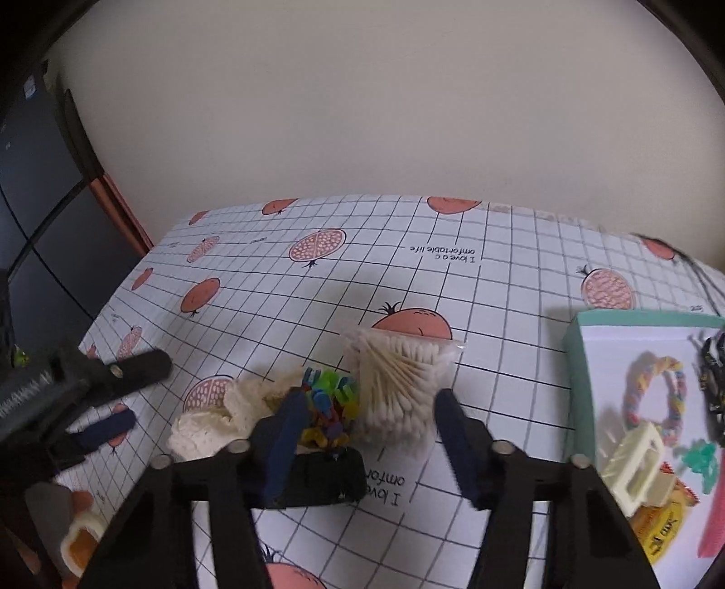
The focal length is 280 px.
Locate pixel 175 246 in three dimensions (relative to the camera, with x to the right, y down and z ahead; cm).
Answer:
(-42.2, -15.8, 49.8)

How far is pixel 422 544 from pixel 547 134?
0.426 m

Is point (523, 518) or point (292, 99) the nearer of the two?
point (523, 518)

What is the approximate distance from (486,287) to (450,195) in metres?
0.208

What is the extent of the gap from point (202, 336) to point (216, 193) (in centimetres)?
50.5

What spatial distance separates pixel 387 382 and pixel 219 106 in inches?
24.04

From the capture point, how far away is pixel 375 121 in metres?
0.327

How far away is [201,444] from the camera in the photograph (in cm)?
13.7

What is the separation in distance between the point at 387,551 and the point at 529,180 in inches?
16.58

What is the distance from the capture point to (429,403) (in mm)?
150

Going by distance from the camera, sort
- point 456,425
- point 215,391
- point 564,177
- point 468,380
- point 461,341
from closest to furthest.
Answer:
point 456,425
point 468,380
point 461,341
point 215,391
point 564,177

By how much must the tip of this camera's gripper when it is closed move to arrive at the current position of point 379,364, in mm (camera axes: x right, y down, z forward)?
(7, -8, 42)

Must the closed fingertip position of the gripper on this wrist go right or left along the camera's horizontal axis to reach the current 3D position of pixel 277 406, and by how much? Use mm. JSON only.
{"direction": "left", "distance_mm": 57}

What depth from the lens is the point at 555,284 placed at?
20.8 centimetres

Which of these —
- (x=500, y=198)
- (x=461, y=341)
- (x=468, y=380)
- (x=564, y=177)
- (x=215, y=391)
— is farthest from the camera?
(x=500, y=198)

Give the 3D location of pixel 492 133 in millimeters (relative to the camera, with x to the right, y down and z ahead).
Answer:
(163, -237, 273)

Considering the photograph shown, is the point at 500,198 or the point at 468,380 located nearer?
the point at 468,380

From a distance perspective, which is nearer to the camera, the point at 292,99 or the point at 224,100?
the point at 292,99

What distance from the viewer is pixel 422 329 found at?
217mm

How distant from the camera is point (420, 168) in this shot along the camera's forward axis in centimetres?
35.8

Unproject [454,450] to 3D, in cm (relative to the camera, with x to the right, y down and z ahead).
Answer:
(3.0, 4.4, 8.3)

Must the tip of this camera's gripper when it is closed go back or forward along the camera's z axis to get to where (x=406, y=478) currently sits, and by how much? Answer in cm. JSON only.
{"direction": "forward", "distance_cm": 2.1}

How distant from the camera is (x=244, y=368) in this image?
23.5 cm

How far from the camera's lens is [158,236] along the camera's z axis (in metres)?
1.096

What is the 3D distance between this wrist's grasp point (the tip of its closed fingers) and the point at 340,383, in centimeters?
4.2

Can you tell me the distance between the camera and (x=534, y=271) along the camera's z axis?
22.3cm

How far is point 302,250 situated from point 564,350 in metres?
0.298
